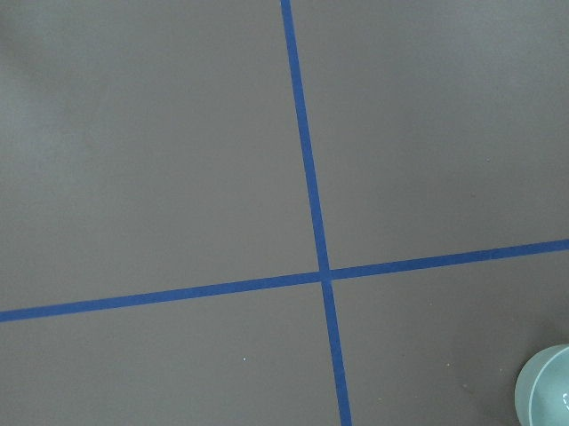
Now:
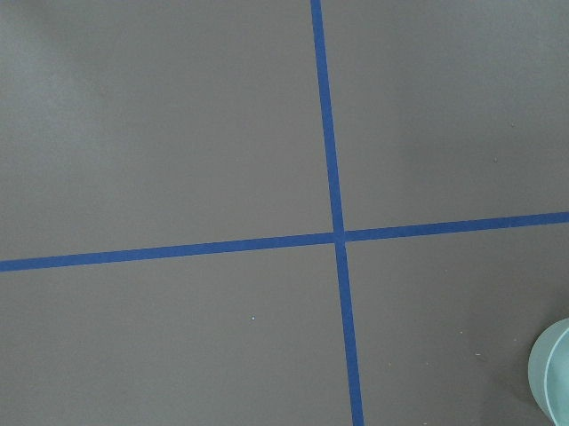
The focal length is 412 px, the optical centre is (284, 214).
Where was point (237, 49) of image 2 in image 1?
[219, 96]
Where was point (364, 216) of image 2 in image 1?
[348, 254]
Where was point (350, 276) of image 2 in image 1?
[337, 314]
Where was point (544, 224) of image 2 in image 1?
[523, 255]
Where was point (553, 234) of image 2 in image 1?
[533, 264]
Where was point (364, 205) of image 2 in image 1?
[348, 243]
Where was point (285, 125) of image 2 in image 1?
[269, 168]
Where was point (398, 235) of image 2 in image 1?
[382, 272]
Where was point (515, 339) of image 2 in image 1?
[500, 369]
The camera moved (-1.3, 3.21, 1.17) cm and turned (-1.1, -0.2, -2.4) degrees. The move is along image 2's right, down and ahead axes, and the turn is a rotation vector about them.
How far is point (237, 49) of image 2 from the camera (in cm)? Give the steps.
Match in image 1: (219, 96)
Lens distortion: small
Without the rotation = (219, 96) rotated by (1.1, 0.2, 2.4) degrees = (225, 85)
Disparity in y = 85 - 49 = 36 px
Pixels from centre = 85 - 214 = -129 px
Depth = (focal length × move down - pixels from centre × move ahead) / disparity = (412 × 3.21 - (-129) × 1.17) / 36 = (1322.52 - (-150.93)) / 36 = 1473.45 / 36 = 40.9 cm
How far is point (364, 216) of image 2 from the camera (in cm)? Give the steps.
Match in image 1: (348, 254)
Lens distortion: small
Without the rotation = (348, 254) rotated by (1.1, 0.2, 2.4) degrees = (348, 249)
Disparity in y = 249 - 216 = 33 px
Pixels from centre = 249 - 214 = 35 px
Depth = (focal length × move down - pixels from centre × move ahead) / disparity = (412 × 3.21 - 35 × 1.17) / 33 = (1322.52 - 40.95) / 33 = 1281.57 / 33 = 38.8 cm
